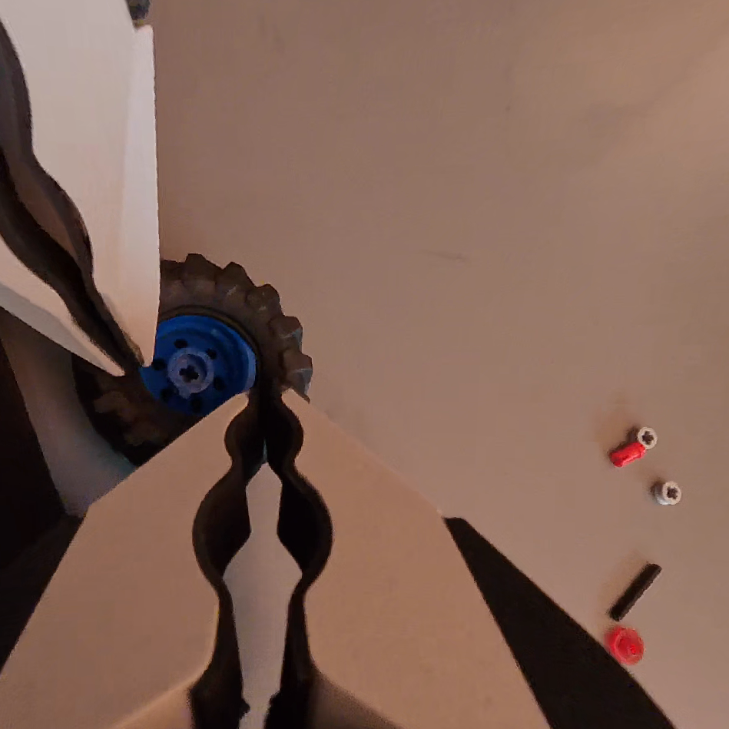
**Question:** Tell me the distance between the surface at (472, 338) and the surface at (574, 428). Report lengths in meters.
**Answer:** I'd say 0.045 meters.

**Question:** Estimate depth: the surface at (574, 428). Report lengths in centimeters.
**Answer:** Approximately 21.4 centimeters.

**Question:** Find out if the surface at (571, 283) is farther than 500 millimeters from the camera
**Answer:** No

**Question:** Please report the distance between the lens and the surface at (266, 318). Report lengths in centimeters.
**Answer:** Close to 15.6 centimeters.

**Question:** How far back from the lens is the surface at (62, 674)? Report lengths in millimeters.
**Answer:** The camera is 61 millimeters from the surface at (62, 674).

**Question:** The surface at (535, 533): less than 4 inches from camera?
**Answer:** No

